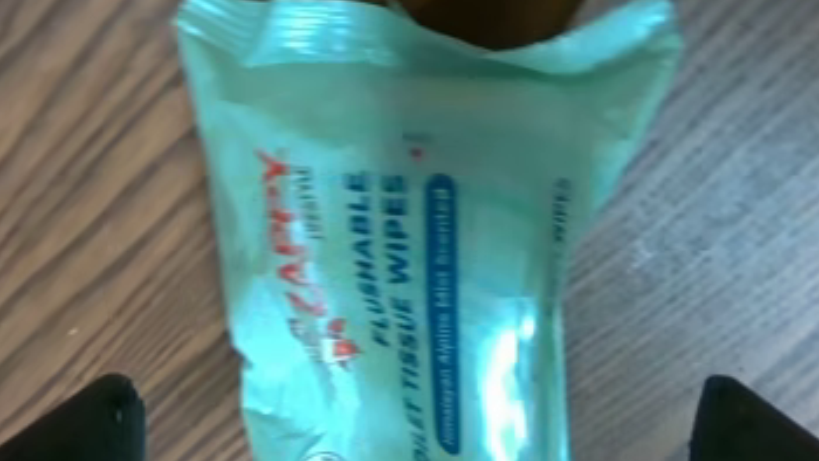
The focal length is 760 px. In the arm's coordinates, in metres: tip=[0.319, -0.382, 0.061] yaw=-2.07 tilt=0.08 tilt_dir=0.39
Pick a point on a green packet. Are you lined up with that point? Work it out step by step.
Green packet: at (415, 155)
Spot straight below the gripper: (409, 298)
Offset right in the image ≈ 0.000 m
Offset up in the image ≈ 0.023 m
Image right, in the arm's axes = (cos(yaw), sin(yaw)) = (cos(-2.07), sin(-2.07)) = (-0.479, -0.878)
Image up, in the arm's axes = (-sin(yaw), cos(yaw)) = (0.878, -0.479)
Move = offset right × image right + offset up × image up = 0.000 × (-0.479, -0.878) + 0.023 × (0.878, -0.479) = (0.020, -0.011) m
Target = tip + move = (0.319, -0.382) + (0.020, -0.011) = (0.339, -0.393) m
Distance to move = √(0.020² + (-0.011)²) = 0.023 m
Lined up (within 0.02 m)? 0.023 ≥ 0.02, so no
